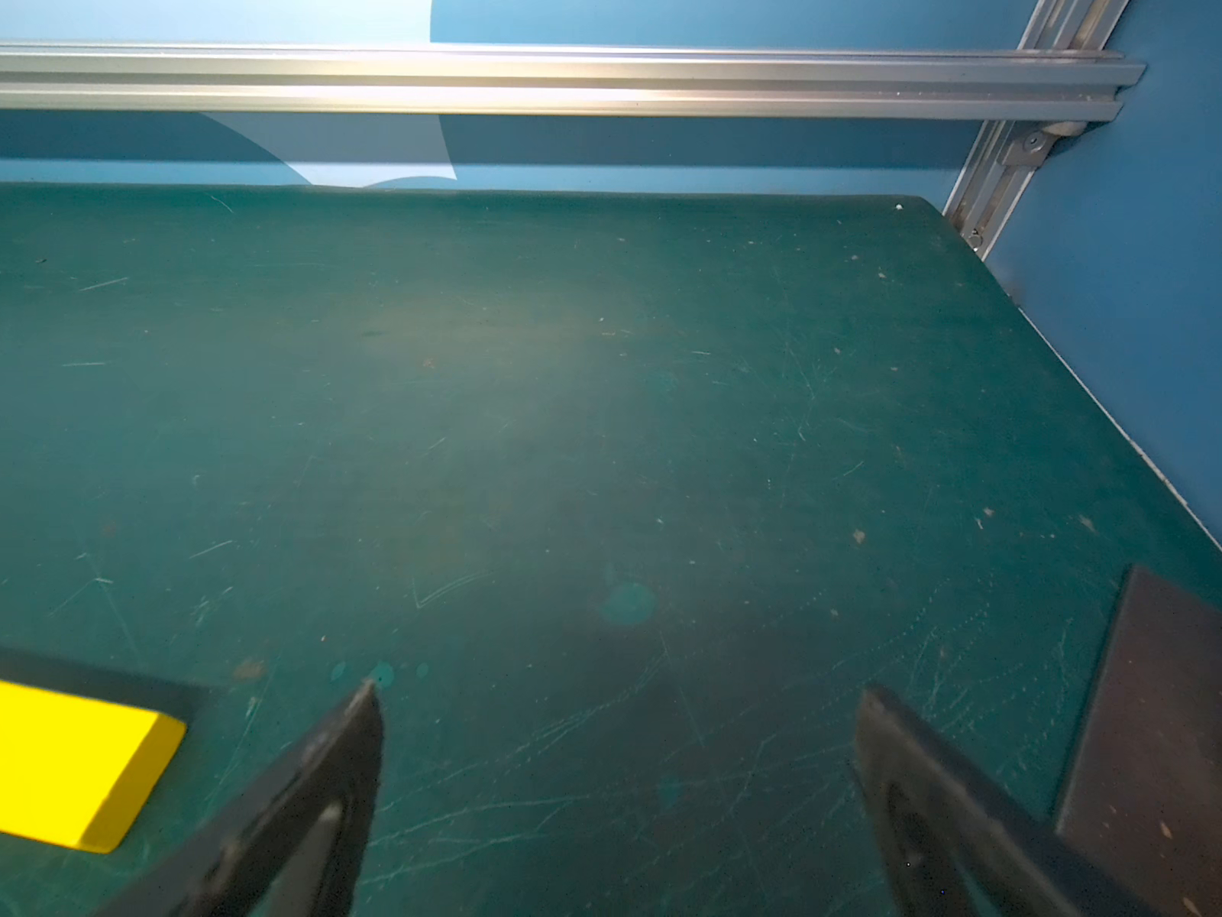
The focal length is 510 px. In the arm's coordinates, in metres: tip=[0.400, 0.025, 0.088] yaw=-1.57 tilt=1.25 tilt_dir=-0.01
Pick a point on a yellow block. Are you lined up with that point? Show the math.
Yellow block: pixel (43, 766)
Going straight down, the gripper lands at: (606, 826)
Offset right in the image: about -0.162 m
Offset up in the image: about 0.010 m
Image right, in the arm's axes = (cos(yaw), sin(yaw)) = (cos(-1.57), sin(-1.57)) = (0.001, -1.000)
Image up, in the arm's axes = (-sin(yaw), cos(yaw)) = (1.000, 0.001)
Move = offset right * image right + offset up * image up = -0.162 * (0.001, -1.000) + 0.010 * (1.000, 0.001) = (0.010, 0.162) m
Target = tip + move = (0.400, 0.025) + (0.010, 0.162) = (0.410, 0.187) m
Length of the move = sqrt(0.010^2 + 0.162^2) = 0.162 m
Lined up (within 0.02 m)? 0.162 >= 0.02, so no
